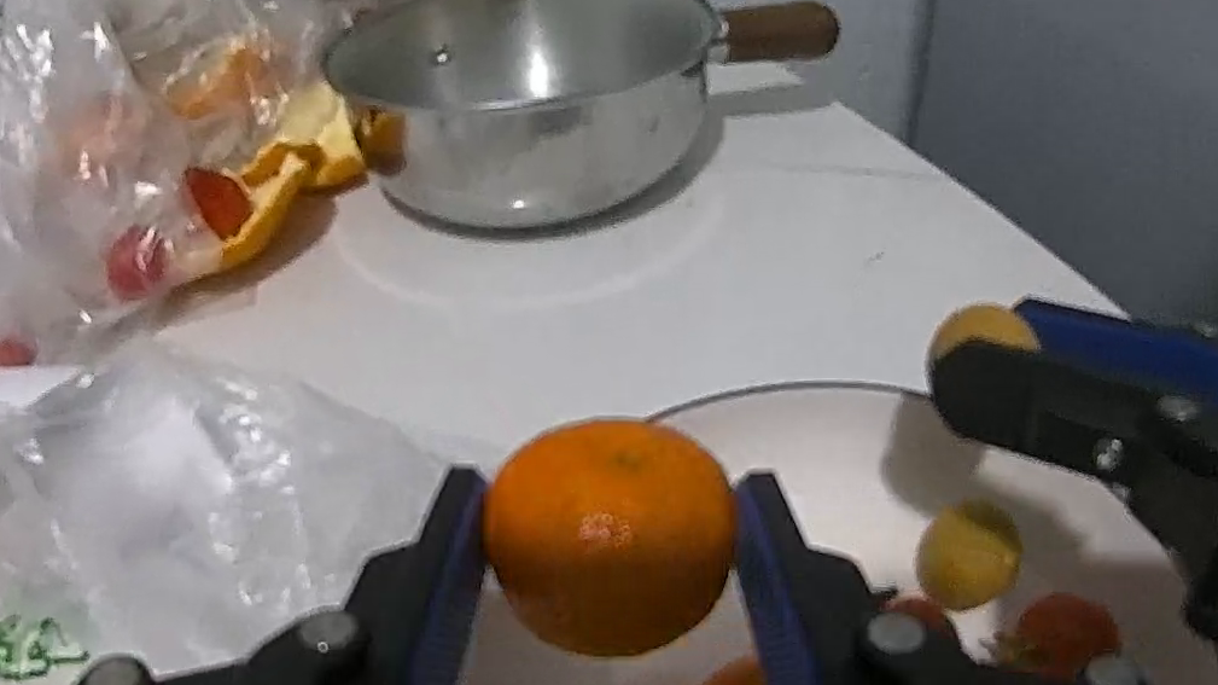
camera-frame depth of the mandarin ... 10.0 cm
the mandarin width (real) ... 3.8 cm
